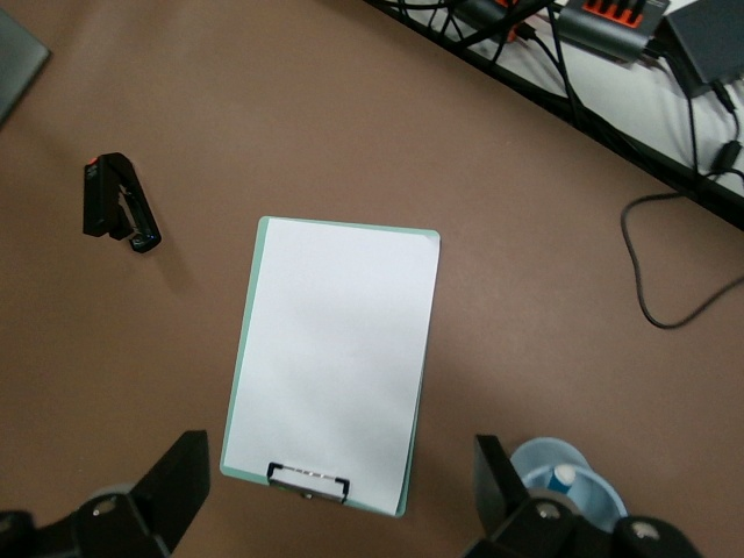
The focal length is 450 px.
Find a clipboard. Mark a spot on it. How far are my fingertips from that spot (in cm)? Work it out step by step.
Where the fingertips would meet: pixel (345, 444), depth ≈ 16.4 cm
Clipboard: pixel (335, 360), depth ≈ 50.5 cm
Forward = object depth − fingertip depth = 50.5 − 16.4 = 34.1 cm
Right of the fingertips ≈ -3.3 cm
Down from the fingertips ≈ 3.0 cm
Straight-line distance = √(forward² + right² + down²) = √(34.1² + (-3.3)² + 3.0²) = 34.4 cm
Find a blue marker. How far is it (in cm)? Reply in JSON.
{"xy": [564, 478], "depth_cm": 33.0}
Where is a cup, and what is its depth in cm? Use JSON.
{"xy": [589, 499], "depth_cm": 39.2}
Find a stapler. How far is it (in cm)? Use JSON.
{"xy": [115, 204], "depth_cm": 53.3}
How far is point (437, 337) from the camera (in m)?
0.48
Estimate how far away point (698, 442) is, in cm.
41.3
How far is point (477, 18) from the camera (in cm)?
50.0
